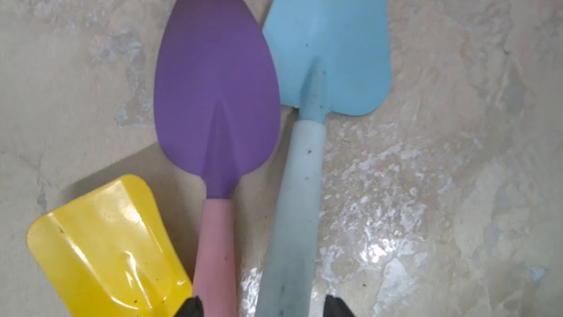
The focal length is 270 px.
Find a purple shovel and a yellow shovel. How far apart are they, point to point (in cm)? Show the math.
Purple shovel: at (217, 92), depth ≈ 15.0 cm
Yellow shovel: at (99, 244), depth ≈ 15.0 cm
Difference in the image plane ≈ 10.4 cm
Depth difference = 15.0 - 15.0 = 0.0 cm
Distance = √(difference in the image plane² + depth difference²) = √(10.4² + 0.0²) = 10.4 cm
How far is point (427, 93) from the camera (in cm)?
14.7
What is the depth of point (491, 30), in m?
0.14
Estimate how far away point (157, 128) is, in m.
0.15
